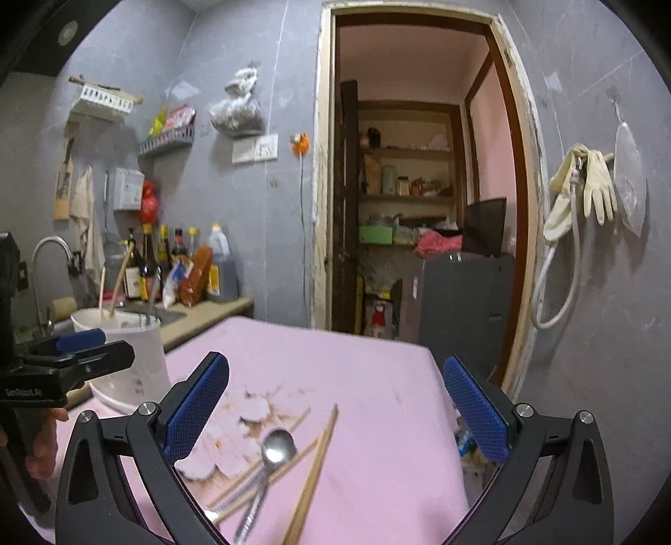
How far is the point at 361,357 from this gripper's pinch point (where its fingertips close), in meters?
0.341

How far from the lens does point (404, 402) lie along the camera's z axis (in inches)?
12.45

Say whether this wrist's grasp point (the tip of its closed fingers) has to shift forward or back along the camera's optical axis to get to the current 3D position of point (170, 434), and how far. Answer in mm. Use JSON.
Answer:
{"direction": "back", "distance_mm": 75}

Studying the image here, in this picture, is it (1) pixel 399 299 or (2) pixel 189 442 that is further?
(1) pixel 399 299

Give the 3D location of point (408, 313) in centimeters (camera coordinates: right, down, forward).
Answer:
(40.1, 17.8, 131.6)

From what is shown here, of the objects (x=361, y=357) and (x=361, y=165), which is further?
(x=361, y=165)

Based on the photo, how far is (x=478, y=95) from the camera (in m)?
1.204

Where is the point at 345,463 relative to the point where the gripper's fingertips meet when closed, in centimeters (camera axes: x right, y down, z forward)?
(1.2, 15.0, 8.5)

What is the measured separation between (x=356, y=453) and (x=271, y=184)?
2.496ft

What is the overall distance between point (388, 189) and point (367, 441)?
6.293ft

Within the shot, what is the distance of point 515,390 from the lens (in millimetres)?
704

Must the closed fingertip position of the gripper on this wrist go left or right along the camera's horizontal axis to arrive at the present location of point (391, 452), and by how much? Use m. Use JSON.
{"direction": "right", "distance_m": 0.061}

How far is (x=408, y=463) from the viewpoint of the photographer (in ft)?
0.678

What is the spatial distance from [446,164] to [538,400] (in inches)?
72.32

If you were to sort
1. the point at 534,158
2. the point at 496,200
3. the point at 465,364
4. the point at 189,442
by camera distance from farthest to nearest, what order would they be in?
the point at 496,200
the point at 534,158
the point at 465,364
the point at 189,442

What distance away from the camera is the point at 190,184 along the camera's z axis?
832 millimetres

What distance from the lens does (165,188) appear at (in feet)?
2.828

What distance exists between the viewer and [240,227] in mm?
814

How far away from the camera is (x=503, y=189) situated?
1121mm

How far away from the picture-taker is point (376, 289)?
2.063m

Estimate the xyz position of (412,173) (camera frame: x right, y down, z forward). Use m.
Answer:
(0.644, -0.859, 1.894)

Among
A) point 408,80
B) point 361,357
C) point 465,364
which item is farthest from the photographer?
point 408,80

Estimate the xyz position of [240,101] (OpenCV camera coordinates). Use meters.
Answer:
(-0.304, -0.585, 0.658)

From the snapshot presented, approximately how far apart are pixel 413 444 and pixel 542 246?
750mm

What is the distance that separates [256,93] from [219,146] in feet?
0.785

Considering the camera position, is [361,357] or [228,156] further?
[228,156]

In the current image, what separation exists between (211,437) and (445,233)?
1.830 metres
